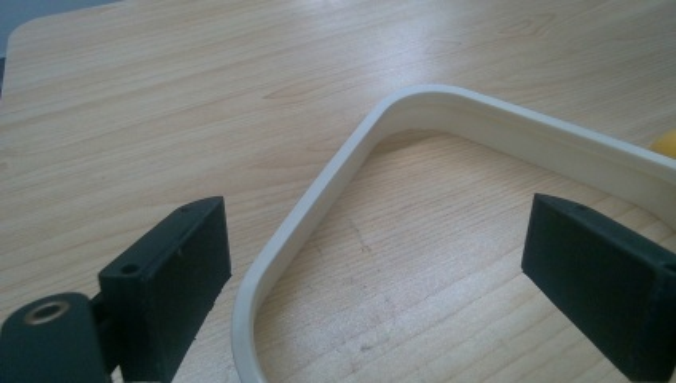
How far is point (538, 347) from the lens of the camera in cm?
14.2

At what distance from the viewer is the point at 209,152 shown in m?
0.202

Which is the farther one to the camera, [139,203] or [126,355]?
[139,203]

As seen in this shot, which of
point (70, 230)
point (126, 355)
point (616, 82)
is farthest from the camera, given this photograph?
point (616, 82)

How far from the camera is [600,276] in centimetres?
7.0

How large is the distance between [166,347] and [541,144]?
0.193 m

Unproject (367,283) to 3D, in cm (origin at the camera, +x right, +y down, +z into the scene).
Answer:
(1.3, 4.2, 15.8)

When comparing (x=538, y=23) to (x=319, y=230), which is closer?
(x=319, y=230)

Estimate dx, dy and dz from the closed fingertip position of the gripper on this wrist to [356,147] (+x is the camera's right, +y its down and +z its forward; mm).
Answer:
(-2, -28, 50)

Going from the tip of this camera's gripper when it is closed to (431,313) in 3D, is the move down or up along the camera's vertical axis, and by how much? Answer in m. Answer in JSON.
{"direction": "down", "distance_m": 0.046}

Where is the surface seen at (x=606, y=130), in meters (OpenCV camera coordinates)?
(0.166, -0.038, 0.214)

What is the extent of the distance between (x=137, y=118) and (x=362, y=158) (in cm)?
14.6

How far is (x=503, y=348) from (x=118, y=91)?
269 mm

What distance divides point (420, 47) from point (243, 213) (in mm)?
185

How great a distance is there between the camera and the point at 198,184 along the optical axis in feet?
0.620

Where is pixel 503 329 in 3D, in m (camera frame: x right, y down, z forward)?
(0.069, 0.059, 0.146)

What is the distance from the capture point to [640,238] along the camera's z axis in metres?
0.068

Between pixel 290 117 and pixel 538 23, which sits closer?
pixel 290 117

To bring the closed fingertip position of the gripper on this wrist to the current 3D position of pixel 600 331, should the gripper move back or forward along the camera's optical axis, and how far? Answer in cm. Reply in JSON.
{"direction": "back", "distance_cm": 4.2}

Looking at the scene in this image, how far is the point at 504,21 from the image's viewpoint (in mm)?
284

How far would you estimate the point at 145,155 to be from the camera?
0.201 meters

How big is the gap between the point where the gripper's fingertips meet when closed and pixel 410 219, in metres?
0.069

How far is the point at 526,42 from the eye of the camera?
0.877 ft

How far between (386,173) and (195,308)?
0.444 feet

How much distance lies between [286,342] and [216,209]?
0.265ft

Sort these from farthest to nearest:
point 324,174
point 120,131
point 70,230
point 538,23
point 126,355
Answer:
1. point 538,23
2. point 120,131
3. point 70,230
4. point 324,174
5. point 126,355

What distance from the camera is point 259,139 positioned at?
0.682 feet
